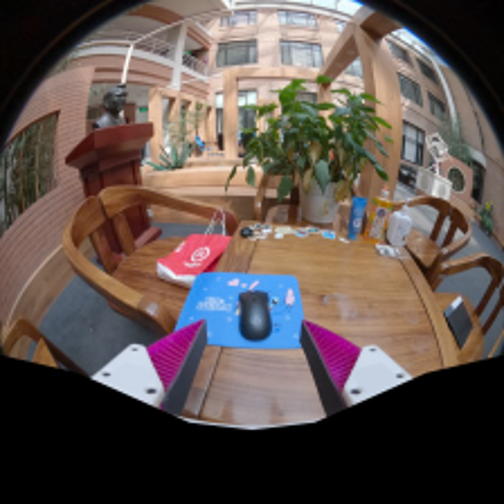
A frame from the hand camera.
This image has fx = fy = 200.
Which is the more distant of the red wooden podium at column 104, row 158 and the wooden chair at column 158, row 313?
the red wooden podium
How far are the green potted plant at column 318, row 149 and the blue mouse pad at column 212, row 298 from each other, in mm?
904mm
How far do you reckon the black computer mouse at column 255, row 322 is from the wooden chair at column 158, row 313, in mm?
240mm
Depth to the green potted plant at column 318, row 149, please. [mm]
895mm
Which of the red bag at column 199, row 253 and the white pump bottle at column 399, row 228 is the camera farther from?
the red bag
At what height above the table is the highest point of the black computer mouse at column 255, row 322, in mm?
37mm
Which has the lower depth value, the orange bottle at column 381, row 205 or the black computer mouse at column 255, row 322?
the black computer mouse
